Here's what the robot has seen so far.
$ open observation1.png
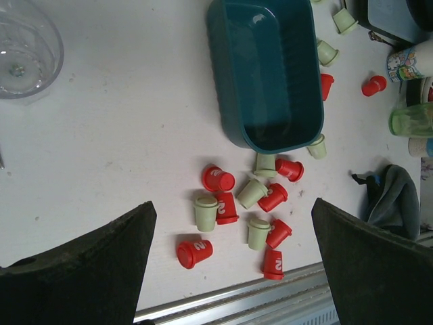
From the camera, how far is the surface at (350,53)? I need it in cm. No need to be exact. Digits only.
56
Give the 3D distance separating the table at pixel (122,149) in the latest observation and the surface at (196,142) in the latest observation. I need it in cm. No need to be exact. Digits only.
10
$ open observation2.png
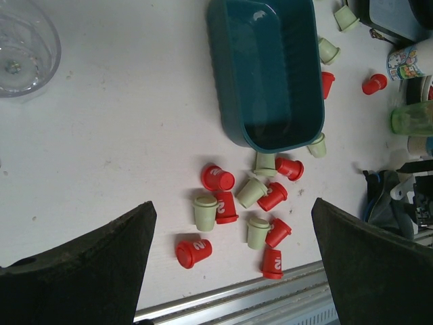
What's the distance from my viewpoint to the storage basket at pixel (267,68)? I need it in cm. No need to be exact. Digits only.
43
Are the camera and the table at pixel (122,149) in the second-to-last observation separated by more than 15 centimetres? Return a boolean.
true
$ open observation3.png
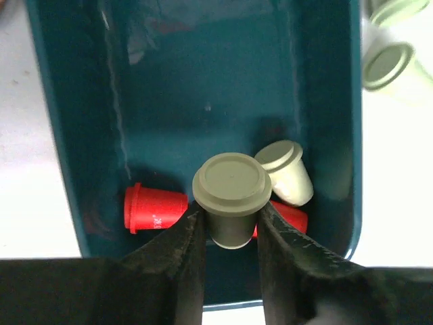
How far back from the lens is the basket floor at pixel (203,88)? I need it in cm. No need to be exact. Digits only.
20
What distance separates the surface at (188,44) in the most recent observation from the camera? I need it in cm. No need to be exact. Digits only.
19
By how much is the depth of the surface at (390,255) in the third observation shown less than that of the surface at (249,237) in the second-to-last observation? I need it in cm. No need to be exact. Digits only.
19
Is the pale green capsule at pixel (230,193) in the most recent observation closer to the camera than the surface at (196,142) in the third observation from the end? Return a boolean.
true
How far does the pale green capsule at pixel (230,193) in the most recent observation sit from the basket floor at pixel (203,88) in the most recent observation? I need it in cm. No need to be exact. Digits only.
11
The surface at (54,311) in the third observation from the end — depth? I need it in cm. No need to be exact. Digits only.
6
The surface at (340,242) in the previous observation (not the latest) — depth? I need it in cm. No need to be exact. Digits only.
11
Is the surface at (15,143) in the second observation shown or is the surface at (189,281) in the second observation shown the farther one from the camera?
surface at (189,281) in the second observation shown
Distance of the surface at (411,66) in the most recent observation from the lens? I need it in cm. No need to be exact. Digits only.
17
